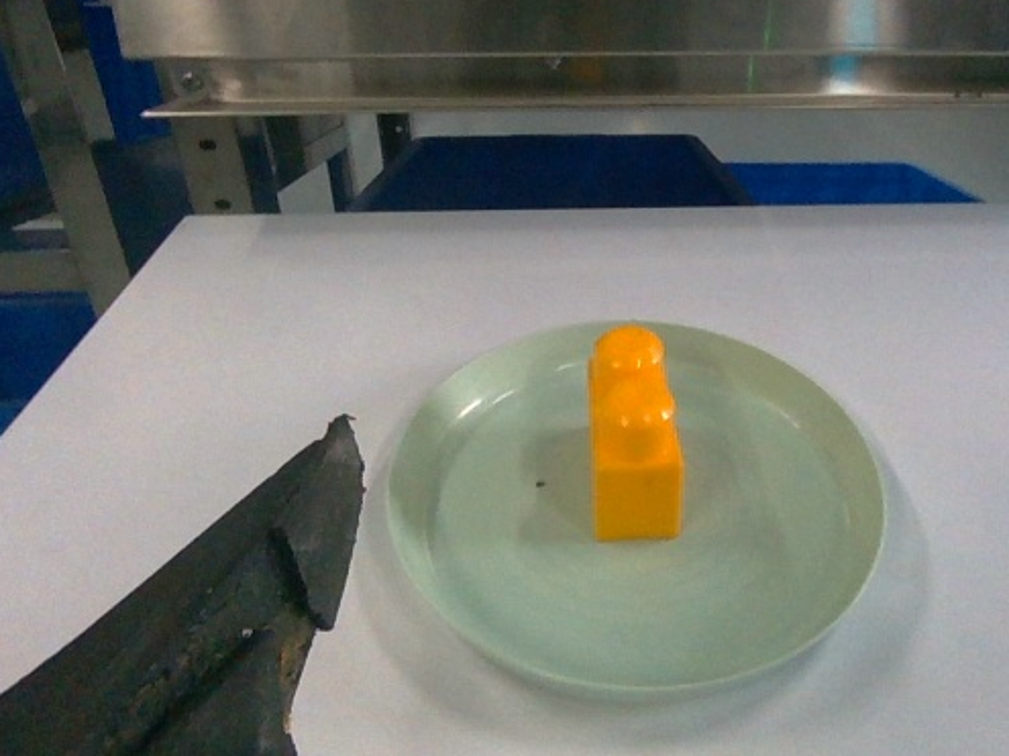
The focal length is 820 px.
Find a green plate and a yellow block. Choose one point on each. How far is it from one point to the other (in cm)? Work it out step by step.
Green plate: at (806, 575), depth ~ 27.9 cm
Yellow block: at (636, 430), depth ~ 27.3 cm
Offset across the image ~ 7.7 cm
Depth offset = 27.9 - 27.3 = 0.6 cm
Distance = sqrt(offset across the image**2 + depth offset**2) = sqrt(7.7**2 + 0.6**2) = 7.7 cm
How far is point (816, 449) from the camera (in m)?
0.330
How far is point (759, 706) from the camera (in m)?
0.248
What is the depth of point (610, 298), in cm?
44.5
